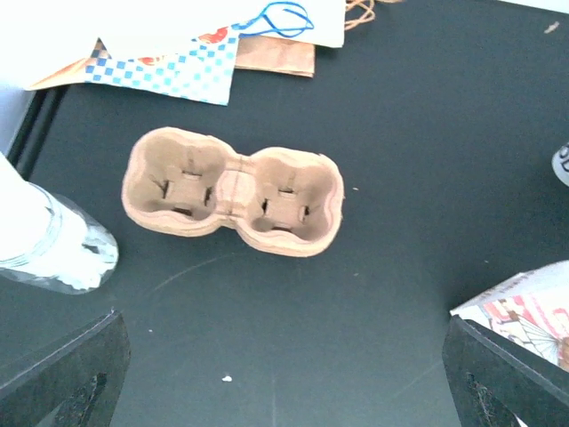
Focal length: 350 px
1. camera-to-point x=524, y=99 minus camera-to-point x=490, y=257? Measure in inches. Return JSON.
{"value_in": 3.5}
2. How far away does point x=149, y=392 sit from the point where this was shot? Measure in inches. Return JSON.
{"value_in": 12.8}
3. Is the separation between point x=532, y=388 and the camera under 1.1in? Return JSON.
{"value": false}
